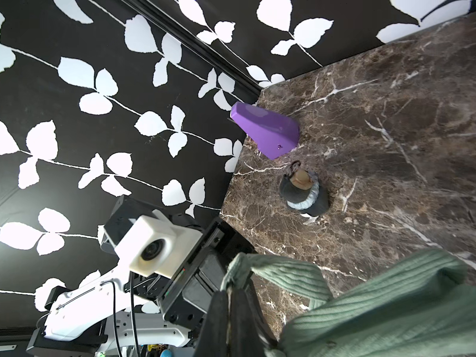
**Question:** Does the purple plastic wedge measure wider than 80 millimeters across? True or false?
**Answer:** true

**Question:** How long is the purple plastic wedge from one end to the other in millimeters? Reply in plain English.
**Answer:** It measures roughly 170 millimeters.

